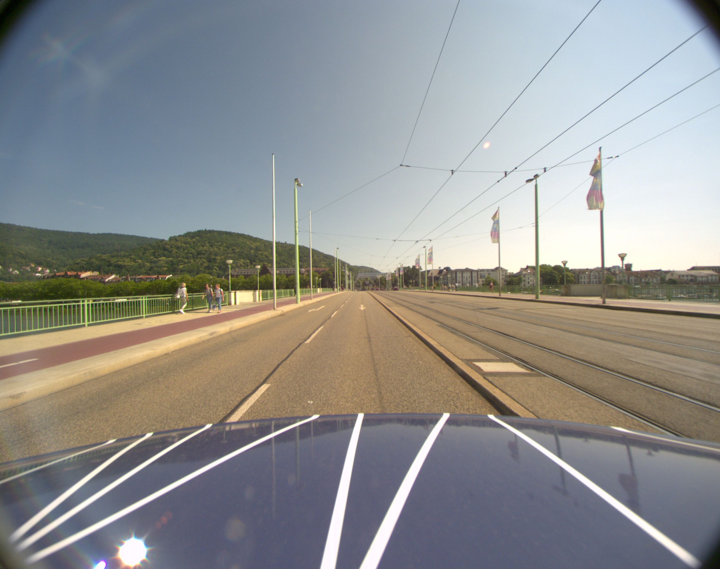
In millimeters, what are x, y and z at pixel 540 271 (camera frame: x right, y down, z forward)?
(15491, -1382, 21888)

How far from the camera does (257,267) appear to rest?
24575mm

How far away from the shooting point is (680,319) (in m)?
11.0

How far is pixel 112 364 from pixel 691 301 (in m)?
27.2

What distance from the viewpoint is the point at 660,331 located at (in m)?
8.34

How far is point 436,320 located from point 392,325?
6.74 feet

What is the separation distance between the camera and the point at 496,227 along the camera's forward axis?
27673 millimetres

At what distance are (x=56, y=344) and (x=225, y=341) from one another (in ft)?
14.3

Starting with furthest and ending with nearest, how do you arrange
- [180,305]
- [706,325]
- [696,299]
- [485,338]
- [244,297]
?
[244,297]
[696,299]
[180,305]
[706,325]
[485,338]

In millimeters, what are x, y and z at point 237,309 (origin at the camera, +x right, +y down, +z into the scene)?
(-8312, 1520, 16947)

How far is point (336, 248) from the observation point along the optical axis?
54.6 metres

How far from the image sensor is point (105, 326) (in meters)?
10.1

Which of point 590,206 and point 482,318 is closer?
point 482,318

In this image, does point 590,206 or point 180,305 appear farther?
point 590,206

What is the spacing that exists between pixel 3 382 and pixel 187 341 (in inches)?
131

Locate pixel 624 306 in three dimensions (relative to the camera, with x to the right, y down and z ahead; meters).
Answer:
(15.66, 1.14, 15.04)

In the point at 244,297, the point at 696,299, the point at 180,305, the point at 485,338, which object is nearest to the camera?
the point at 485,338

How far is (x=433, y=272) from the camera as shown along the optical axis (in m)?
54.4

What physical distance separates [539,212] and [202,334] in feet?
85.0

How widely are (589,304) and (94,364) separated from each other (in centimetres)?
2394

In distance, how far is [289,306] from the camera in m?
20.2

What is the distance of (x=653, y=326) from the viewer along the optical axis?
9223 mm
